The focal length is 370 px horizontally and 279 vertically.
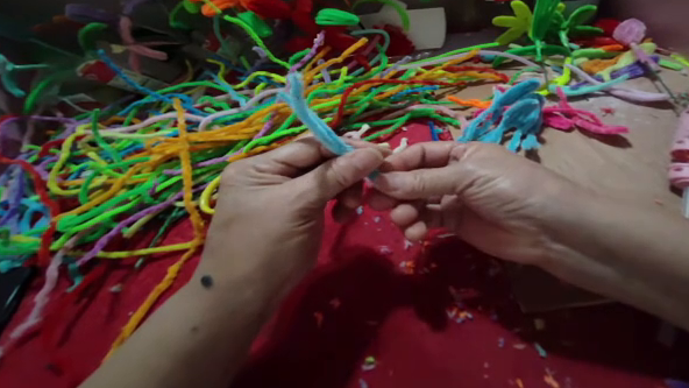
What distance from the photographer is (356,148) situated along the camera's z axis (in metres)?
0.203

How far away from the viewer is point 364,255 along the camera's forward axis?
294 millimetres

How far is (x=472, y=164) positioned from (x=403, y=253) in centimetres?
11.9

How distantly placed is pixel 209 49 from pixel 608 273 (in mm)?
500

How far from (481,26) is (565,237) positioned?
45.4 cm

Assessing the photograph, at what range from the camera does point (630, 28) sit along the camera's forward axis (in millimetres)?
315

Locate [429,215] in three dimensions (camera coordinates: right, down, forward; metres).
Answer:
(0.052, 0.016, 0.234)

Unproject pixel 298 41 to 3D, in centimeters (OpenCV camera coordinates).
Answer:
(-5.8, -23.6, 40.4)

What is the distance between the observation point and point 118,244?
0.376m

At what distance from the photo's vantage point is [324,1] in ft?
1.418

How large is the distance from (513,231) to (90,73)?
534mm

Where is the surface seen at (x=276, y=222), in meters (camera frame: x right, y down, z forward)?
(-0.030, 0.015, 0.187)

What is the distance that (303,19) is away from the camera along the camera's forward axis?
371 millimetres

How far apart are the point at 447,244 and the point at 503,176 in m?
0.113

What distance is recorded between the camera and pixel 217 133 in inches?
14.79

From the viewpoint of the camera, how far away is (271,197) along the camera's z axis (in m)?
0.190

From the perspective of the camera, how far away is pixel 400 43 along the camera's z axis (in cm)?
44.7
